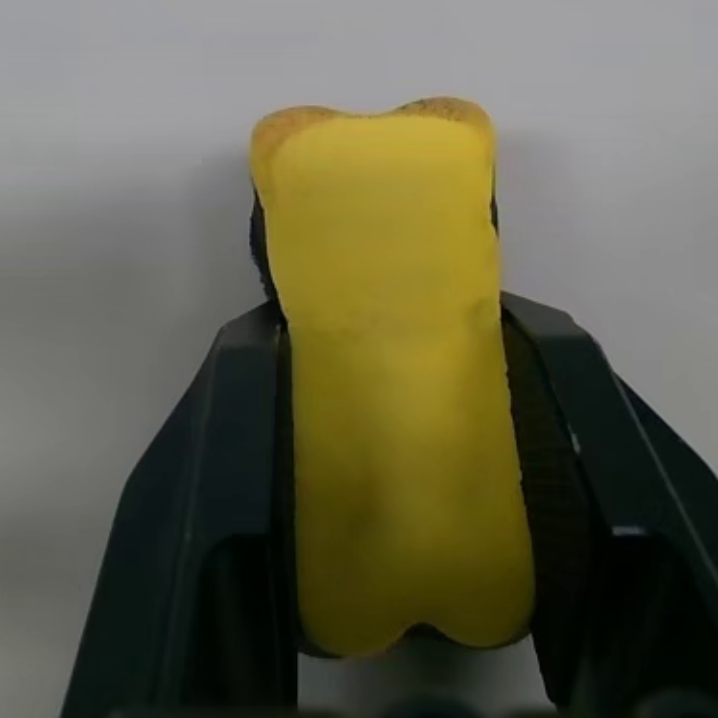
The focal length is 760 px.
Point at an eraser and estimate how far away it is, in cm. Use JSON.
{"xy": [390, 375], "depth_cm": 8.2}
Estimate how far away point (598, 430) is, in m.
0.07
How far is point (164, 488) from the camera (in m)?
0.07
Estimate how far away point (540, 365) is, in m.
0.08
